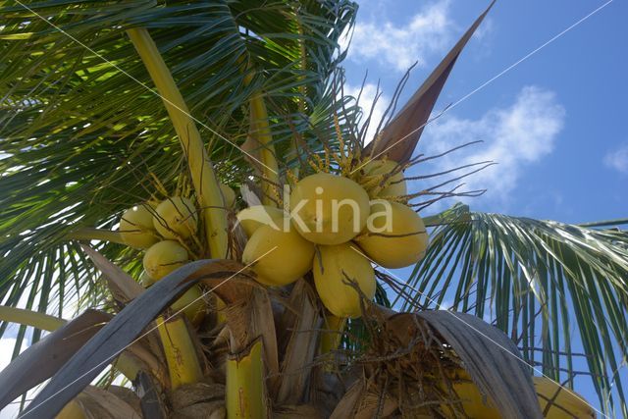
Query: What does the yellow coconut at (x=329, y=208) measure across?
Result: I'd put it at 0.18 metres.
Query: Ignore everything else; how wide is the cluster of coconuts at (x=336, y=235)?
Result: I'd put it at 0.42 metres.
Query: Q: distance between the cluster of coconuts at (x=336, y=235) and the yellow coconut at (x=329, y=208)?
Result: I get 0.06 metres.
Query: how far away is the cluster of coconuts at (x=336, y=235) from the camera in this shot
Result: Estimated at 2.11 metres.
